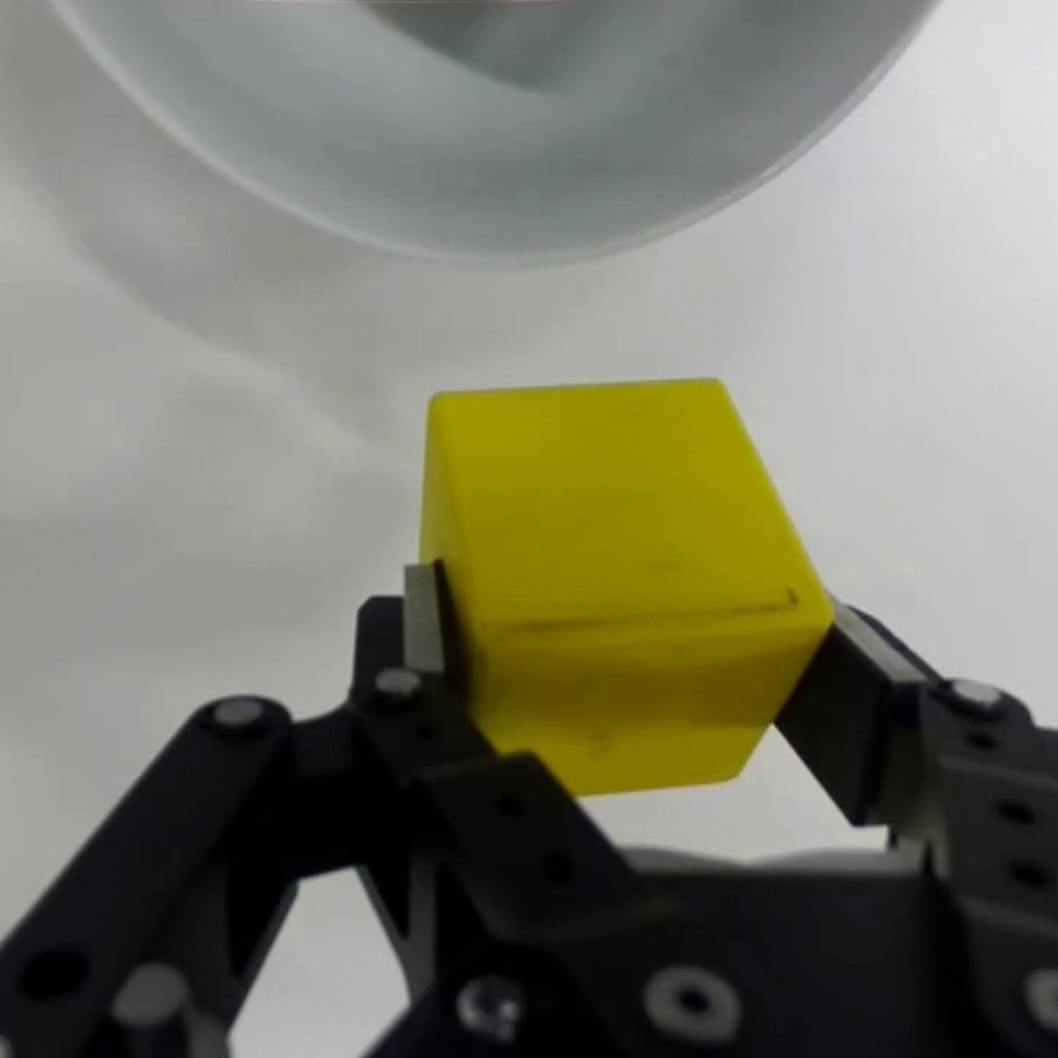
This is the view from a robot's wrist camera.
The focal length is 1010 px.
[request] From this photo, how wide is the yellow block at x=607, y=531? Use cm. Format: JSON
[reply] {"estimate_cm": 5.2}
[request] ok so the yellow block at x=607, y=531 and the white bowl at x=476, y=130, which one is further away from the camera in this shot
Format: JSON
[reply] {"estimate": "white bowl"}
